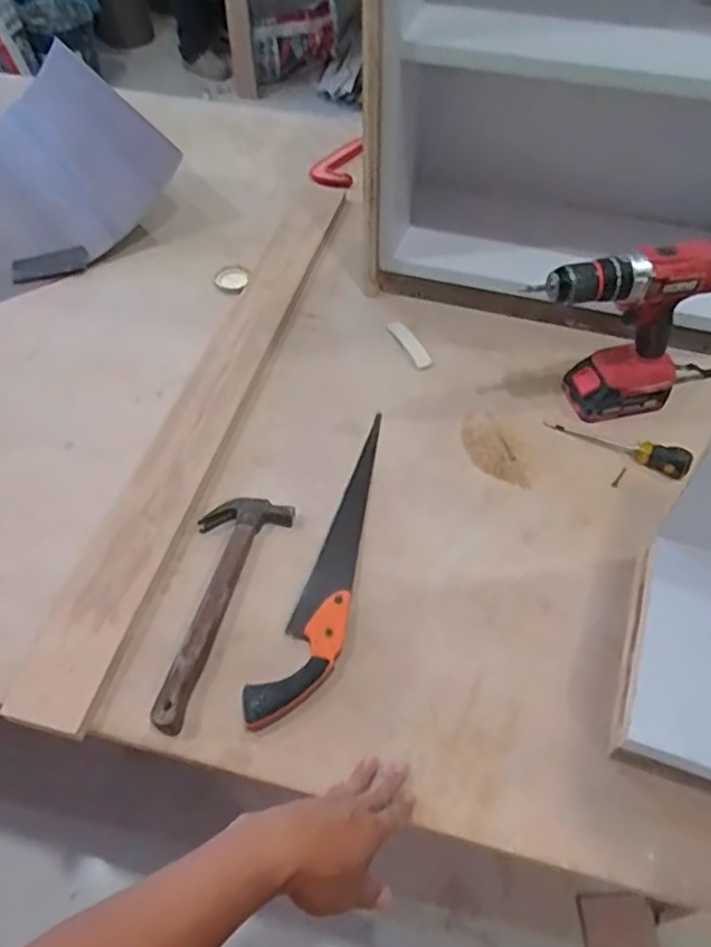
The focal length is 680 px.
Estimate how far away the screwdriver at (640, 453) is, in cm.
82.3
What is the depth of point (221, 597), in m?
0.678
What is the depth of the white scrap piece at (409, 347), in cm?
93.6
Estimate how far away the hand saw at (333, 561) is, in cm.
72.0
